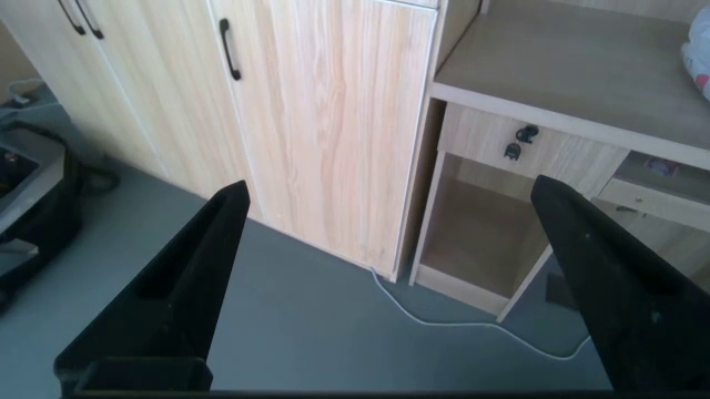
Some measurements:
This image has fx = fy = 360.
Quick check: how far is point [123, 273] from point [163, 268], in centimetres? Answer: about 124.8 cm
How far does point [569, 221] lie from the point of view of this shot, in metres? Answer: about 0.108 m
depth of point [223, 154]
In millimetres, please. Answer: about 1009 mm
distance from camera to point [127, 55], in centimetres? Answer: about 89.1 cm
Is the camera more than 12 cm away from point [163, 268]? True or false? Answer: false
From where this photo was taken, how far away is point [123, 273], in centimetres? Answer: about 112.8 cm
